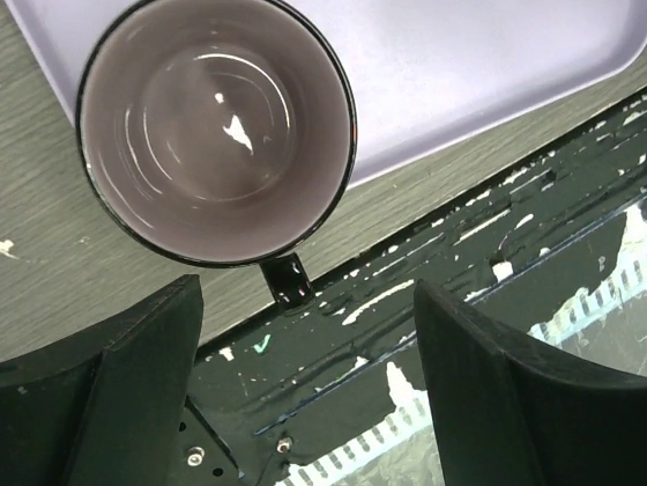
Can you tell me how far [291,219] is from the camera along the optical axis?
0.170 meters

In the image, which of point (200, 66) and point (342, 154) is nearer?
point (342, 154)

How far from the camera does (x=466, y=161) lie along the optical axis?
264 millimetres

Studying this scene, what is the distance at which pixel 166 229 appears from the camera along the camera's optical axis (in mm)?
162

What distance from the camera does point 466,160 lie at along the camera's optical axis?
0.866 ft

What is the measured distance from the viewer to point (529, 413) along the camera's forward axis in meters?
0.071

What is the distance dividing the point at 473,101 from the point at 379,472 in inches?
9.74

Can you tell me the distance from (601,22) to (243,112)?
212 millimetres

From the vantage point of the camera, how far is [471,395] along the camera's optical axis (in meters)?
0.095

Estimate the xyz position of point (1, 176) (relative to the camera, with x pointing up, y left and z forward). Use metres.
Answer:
(0.031, 0.153, 0.208)

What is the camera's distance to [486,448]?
0.286ft

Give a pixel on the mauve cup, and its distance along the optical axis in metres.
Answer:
(215, 123), 0.214 metres

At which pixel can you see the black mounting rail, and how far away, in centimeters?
[463, 280], 28.6 centimeters

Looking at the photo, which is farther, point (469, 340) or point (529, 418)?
point (469, 340)

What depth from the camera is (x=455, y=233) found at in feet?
0.904

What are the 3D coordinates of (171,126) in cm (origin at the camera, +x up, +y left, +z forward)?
(5.4, 7.1, 20.8)

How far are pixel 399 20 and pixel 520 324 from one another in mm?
204

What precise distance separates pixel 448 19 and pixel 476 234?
0.123 metres
